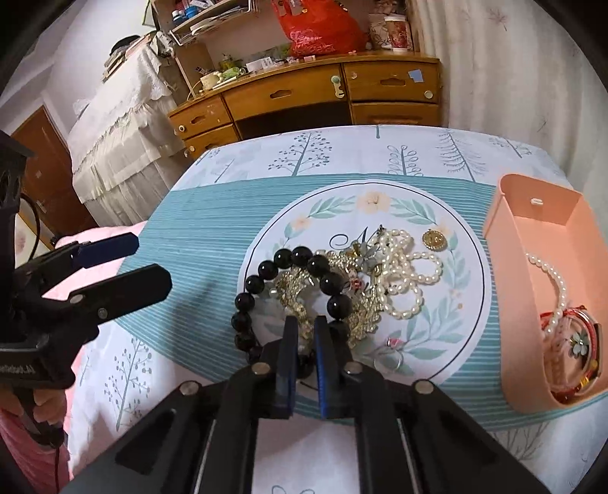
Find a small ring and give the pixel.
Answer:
(387, 360)

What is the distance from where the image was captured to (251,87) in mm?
693

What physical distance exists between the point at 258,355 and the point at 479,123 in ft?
2.080

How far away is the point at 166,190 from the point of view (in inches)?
42.97

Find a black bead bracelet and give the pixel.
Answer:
[265, 274]

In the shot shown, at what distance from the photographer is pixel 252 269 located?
19.4 centimetres

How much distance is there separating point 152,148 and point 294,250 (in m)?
1.191

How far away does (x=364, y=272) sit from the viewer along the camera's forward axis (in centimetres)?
16.2

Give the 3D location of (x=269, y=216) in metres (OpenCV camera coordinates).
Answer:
(-0.036, -0.045, 0.229)

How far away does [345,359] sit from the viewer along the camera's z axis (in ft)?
0.280

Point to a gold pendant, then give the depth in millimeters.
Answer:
(433, 239), 163 millimeters

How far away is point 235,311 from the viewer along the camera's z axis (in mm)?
174

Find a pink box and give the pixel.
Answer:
(539, 274)

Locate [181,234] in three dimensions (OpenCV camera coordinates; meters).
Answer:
(-0.152, -0.034, 0.256)

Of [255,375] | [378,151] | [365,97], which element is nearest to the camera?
[255,375]

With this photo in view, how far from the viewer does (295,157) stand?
0.940 feet

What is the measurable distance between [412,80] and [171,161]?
1165 mm

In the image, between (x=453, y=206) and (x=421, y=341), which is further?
(x=453, y=206)

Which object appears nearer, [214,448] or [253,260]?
[214,448]

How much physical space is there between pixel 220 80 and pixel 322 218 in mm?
1043

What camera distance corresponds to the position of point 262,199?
24.8cm
